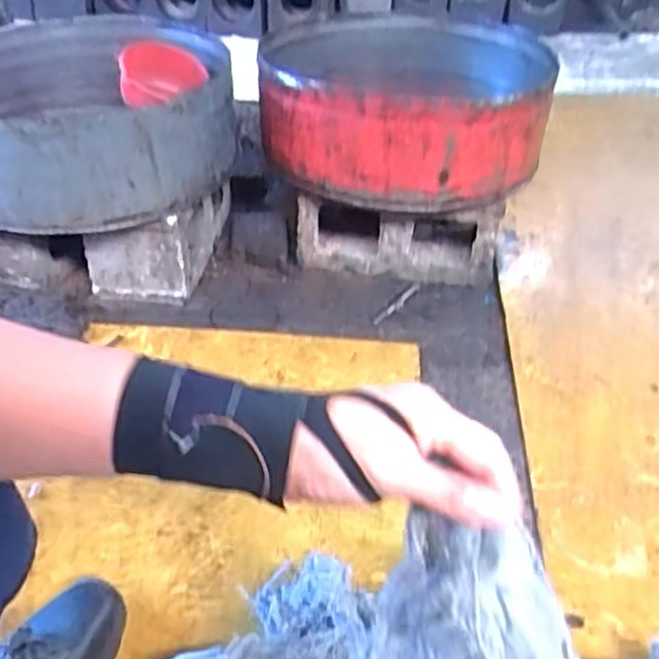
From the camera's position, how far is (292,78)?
1.195 m

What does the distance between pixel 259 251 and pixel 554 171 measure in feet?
2.622

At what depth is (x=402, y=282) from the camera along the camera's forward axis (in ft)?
4.480

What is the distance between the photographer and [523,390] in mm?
1128

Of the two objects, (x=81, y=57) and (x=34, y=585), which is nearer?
(x=34, y=585)

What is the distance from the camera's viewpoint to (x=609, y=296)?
1.326 m

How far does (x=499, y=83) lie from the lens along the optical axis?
152.7cm

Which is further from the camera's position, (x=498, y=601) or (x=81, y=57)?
(x=81, y=57)

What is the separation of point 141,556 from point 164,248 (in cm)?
54.9

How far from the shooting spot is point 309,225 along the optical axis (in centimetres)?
136.6

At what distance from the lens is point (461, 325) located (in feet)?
4.201

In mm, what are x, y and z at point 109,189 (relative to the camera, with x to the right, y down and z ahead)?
(-349, -223, 1134)

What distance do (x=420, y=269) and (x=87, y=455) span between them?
1081 millimetres

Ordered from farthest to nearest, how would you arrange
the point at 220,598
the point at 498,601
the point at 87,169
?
the point at 87,169, the point at 220,598, the point at 498,601

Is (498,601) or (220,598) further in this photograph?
(220,598)

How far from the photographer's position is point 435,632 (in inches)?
13.59

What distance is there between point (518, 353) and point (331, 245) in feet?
1.370

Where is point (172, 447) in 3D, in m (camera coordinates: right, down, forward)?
(-0.070, 0.052, 0.322)

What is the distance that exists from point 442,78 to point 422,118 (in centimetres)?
48.1

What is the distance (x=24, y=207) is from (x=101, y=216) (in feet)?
0.403

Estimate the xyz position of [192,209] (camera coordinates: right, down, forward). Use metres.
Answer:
(-0.242, -0.212, 1.260)

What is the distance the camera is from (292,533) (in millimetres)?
933

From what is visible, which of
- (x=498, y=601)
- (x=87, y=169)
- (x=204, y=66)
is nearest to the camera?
(x=498, y=601)
